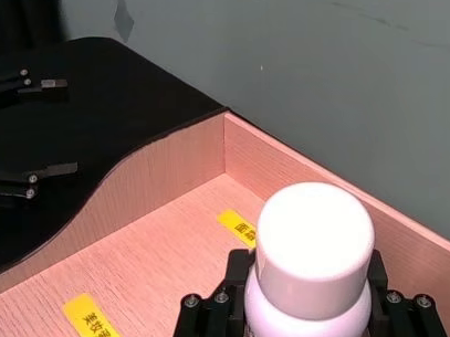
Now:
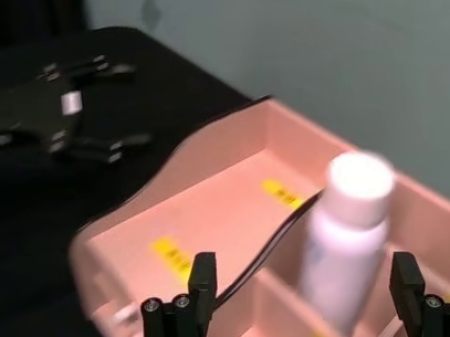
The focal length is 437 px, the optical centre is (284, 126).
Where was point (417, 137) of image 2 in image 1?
[412, 149]
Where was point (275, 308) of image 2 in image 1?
out of view
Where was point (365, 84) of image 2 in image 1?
[349, 89]
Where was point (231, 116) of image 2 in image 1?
[174, 136]
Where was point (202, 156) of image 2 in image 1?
[139, 187]
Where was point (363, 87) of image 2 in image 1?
[347, 93]
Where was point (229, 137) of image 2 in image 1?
[174, 162]
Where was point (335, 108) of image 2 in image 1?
[319, 118]
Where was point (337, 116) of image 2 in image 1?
[322, 127]
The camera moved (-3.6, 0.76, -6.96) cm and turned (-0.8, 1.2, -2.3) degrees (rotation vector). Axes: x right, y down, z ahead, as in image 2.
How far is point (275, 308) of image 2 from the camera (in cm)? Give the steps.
In image 1: out of view, so can't triangulate
Depth ≈ 26.5 cm
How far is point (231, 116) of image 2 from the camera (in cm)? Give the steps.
In image 1: (174, 136)
Lens distortion: small
With the camera's turn undone = (174, 136) rotated by (0.8, -1.2, 2.3) degrees = (164, 125)
Disparity in x = 164 - 231 = -67 px
Pixels from centre = 164 - 284 = -120 px
Depth = (focal length · move right - pixels from centre · move ahead) / disparity = (437 · (-3.6) - (-120) · (-6.96)) / (-67) = (-1573.2 - 835.2) / (-67) = -2408.4 / (-67) = 35.9 cm
